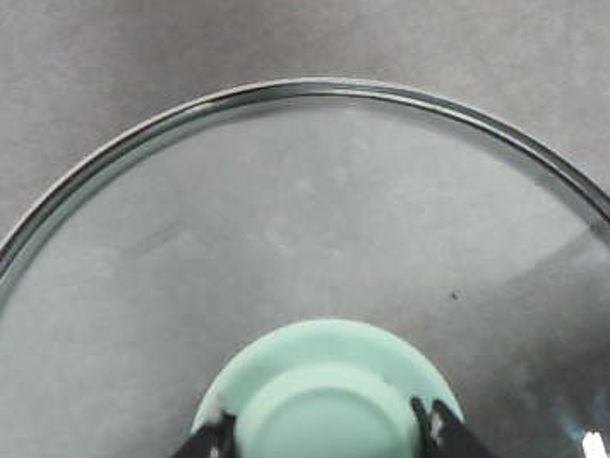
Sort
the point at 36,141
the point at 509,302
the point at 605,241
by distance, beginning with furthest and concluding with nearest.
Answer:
the point at 36,141
the point at 509,302
the point at 605,241

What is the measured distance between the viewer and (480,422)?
1.100ft

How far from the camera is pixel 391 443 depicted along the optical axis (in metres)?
0.11

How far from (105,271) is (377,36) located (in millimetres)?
177

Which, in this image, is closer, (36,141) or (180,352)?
(180,352)

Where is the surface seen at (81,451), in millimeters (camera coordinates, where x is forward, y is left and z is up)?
(343, 98, -98)

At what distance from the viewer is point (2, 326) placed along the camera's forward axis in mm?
157

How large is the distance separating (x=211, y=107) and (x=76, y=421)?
0.23 metres

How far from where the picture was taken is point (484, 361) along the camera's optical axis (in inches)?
13.53

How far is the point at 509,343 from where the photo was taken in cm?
34.5

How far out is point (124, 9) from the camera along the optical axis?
404mm

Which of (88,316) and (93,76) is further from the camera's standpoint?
(93,76)

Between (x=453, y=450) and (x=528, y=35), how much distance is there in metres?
0.33

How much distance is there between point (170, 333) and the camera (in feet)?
1.17

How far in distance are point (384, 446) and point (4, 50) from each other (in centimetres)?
35.6

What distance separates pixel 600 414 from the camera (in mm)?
328

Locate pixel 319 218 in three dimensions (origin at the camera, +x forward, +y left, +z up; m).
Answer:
(0.365, -0.007, 0.005)

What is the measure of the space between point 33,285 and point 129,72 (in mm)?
251

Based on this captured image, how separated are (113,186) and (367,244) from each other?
208mm

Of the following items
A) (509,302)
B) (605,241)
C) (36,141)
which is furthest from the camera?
(36,141)

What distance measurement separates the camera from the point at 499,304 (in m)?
0.35

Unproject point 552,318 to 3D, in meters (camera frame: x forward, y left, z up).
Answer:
(0.346, -0.111, -0.040)
